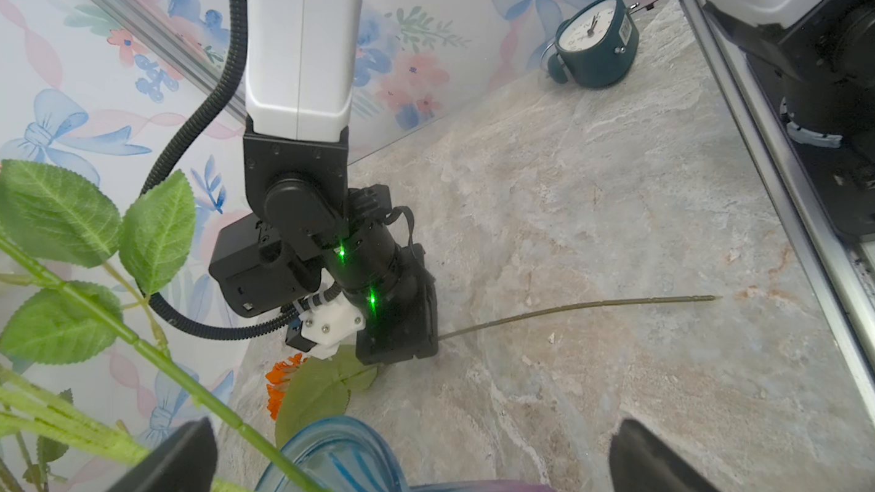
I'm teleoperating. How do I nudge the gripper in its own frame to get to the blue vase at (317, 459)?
Left: 4.4 cm, then down: 9.9 cm, then forward: 6.0 cm.
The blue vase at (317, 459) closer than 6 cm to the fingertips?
No.
